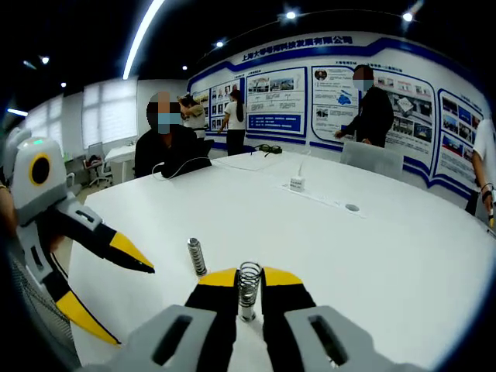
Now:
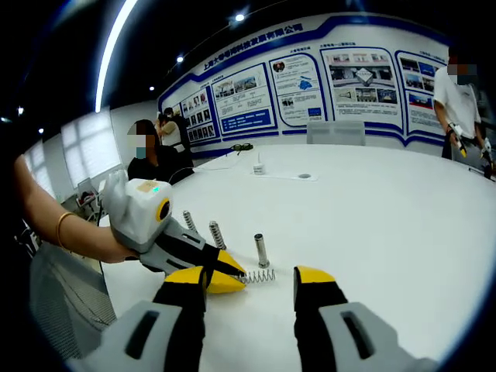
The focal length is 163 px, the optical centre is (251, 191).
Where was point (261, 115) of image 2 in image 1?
[291, 120]
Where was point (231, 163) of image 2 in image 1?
[257, 166]
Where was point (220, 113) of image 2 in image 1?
[249, 108]
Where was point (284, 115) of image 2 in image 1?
[316, 126]
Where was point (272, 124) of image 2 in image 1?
[301, 132]
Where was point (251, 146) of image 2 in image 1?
[280, 150]
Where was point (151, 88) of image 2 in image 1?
[184, 68]
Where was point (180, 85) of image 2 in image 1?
[215, 71]
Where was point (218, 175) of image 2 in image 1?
[242, 177]
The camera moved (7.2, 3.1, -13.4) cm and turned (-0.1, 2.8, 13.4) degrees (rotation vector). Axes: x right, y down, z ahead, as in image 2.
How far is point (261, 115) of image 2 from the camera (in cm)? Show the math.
Match in image 1: (291, 120)
Lens distortion: too large to triangulate
Estimated depth: about 235.3 cm
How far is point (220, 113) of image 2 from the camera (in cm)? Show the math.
Match in image 1: (249, 108)
Lens distortion: too large to triangulate
Estimated depth: about 277.0 cm
